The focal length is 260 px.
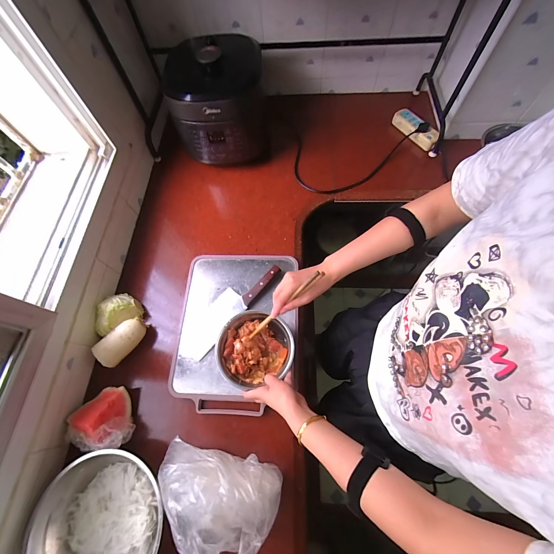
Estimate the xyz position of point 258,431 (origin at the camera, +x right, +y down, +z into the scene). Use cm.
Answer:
(-3.9, 33.1, 56.6)

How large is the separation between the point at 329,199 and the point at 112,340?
0.684 metres

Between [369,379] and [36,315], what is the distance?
1.957 feet

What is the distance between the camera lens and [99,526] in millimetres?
484

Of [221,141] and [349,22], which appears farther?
[349,22]

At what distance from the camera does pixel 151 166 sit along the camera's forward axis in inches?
32.86

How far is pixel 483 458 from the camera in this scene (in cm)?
20.7

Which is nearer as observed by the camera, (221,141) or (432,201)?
(432,201)

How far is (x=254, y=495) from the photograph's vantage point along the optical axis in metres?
0.399

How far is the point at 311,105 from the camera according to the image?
3.207 feet

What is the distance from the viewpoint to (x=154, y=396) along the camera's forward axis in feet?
1.942

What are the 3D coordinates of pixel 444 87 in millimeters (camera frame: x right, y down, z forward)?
(592, -672, 936)

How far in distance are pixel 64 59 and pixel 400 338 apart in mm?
804

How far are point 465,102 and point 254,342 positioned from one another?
2.991ft

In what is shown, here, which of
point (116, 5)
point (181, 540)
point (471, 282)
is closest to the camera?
point (471, 282)

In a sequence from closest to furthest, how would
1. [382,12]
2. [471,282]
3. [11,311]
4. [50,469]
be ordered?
1. [471,282]
2. [11,311]
3. [50,469]
4. [382,12]

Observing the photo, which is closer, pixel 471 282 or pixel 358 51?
pixel 471 282

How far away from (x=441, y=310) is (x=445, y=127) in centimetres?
82.0

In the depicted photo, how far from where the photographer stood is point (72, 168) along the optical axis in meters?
0.765

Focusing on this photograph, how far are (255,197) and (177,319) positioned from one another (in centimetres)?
42.0

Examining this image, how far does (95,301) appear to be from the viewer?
63.6 centimetres

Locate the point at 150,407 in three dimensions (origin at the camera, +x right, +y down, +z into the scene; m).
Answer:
(-0.280, 0.288, 0.585)

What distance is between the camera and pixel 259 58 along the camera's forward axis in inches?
32.07
